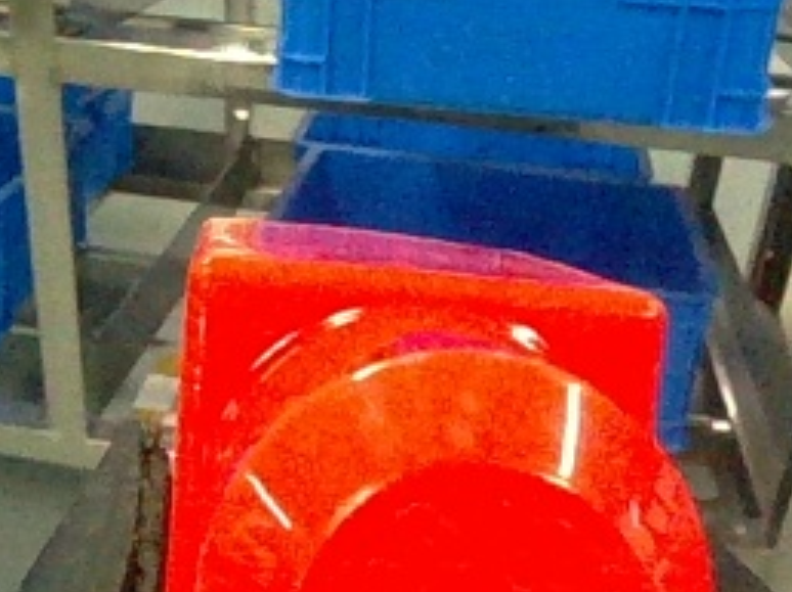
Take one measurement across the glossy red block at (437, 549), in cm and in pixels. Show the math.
True size ≈ 3.2 cm
Endpoints: (173, 527), (711, 572)
Apparent size = √((711 - 173)² + (572 - 527)²) = 540 px
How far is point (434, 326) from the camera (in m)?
0.076
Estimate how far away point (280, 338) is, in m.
0.080
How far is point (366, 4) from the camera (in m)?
0.782
